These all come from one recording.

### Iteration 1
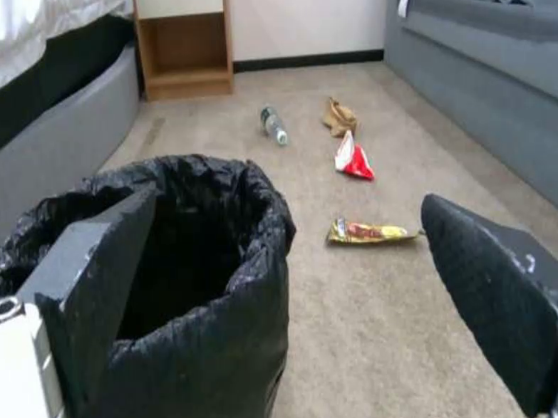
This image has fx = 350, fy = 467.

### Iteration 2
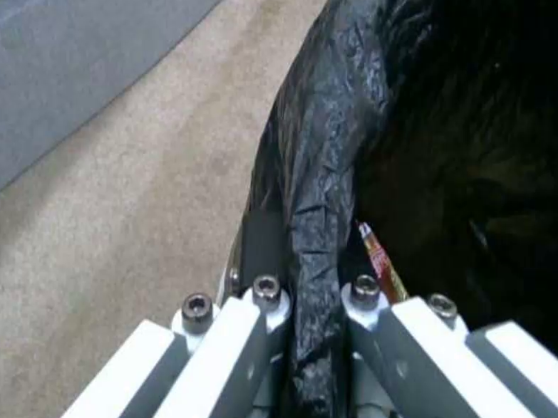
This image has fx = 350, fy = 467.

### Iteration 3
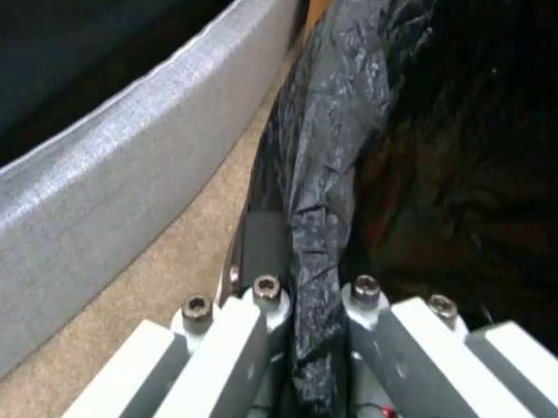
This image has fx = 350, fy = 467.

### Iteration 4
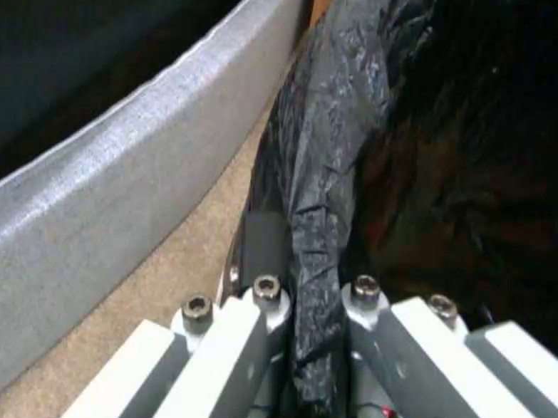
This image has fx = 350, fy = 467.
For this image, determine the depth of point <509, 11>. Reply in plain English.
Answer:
About 0.171 m from the camera.
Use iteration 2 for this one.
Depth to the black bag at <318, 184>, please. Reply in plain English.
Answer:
0.103 m.
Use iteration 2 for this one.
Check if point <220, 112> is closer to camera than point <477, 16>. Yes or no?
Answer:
No.
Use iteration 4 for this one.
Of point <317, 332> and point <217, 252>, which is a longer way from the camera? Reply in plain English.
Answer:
Point <217, 252> lies farther out.
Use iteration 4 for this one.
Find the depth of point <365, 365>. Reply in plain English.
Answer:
0.095 m, roughly.
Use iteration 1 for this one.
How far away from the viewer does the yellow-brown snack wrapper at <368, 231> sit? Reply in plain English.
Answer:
Roughly 0.788 m from the viewpoint.
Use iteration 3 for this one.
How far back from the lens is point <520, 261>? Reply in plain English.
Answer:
Close to 0.224 m.
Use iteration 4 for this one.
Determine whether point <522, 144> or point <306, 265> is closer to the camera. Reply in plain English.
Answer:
It's point <306, 265>.
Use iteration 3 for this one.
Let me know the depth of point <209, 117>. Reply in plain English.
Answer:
0.496 m.
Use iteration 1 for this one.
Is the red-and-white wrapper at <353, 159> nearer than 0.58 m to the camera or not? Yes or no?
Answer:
No.
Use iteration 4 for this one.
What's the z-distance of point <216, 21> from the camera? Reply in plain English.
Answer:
That's 0.477 m.
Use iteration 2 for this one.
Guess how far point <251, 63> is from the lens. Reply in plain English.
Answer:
Approximately 0.684 m.
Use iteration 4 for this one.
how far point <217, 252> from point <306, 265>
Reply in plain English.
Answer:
Best guess: 0.450 m.
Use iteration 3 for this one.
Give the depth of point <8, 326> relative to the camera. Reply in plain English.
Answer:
It's roughly 0.360 m from the lens.
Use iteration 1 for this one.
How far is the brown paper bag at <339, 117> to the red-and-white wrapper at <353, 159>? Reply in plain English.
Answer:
It comes to 0.227 m.
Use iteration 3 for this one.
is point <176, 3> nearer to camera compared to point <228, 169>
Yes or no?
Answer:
Yes.
